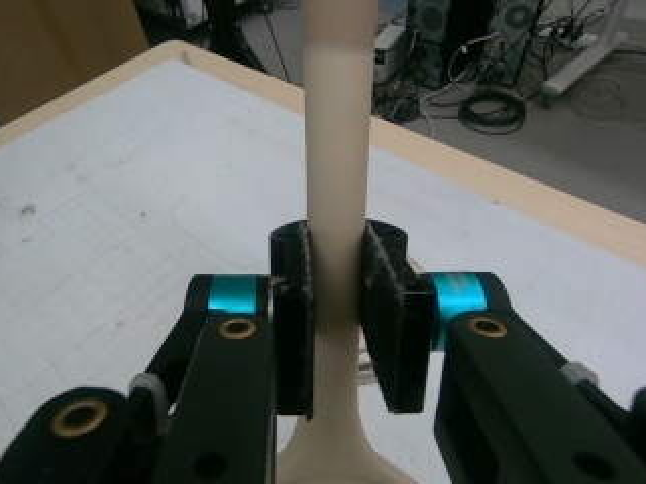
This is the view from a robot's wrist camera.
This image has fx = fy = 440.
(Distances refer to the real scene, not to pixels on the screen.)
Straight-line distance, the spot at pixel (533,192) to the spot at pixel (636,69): 169 centimetres.
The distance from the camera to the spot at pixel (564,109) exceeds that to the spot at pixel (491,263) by 120 centimetres.
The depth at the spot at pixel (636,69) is 174 centimetres.
